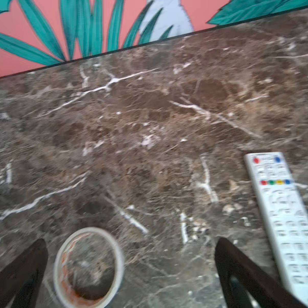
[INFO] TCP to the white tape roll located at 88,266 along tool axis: 3.5 inches
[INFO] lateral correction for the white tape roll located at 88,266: left
